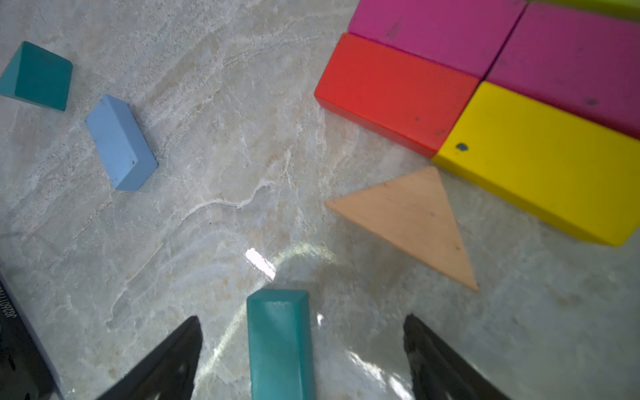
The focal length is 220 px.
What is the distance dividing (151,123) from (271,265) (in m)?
0.131

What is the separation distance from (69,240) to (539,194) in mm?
304

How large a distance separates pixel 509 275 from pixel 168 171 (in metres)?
0.196

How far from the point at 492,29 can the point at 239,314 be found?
0.173m

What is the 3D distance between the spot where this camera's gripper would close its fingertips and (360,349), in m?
0.036

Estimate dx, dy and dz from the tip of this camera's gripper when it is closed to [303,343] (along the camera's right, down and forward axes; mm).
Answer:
(-2, 14, 13)

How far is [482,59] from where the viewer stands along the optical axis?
0.086 m

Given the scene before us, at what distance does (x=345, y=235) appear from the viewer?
115 mm

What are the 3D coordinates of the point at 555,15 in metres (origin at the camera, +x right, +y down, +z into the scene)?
(0.088, -0.061, 0.079)

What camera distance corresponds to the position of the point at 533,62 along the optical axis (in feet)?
0.266

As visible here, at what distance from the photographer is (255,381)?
0.368ft

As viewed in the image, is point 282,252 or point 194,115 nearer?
point 282,252

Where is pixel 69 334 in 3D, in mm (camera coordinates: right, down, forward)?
(-195, 103, 184)

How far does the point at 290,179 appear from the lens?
4.96 inches

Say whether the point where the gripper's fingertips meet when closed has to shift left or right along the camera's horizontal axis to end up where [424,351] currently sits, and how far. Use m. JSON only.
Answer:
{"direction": "right", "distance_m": 0.041}

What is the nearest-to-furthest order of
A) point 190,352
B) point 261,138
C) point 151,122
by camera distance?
point 190,352 → point 261,138 → point 151,122

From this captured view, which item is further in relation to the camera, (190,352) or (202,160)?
(202,160)

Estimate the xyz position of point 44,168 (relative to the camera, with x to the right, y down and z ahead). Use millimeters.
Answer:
(-240, -27, 205)

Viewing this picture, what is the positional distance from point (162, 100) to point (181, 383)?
0.161m

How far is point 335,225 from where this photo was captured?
0.117 meters

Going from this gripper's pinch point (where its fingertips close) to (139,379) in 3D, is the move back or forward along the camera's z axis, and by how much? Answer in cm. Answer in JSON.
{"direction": "back", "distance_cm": 3.2}

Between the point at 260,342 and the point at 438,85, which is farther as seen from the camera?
the point at 260,342

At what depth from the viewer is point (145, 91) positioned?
0.545ft

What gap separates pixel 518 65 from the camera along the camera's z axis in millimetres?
82

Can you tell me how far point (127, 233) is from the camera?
166 millimetres

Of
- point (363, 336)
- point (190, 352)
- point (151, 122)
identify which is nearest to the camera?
point (190, 352)

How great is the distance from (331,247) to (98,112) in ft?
0.607
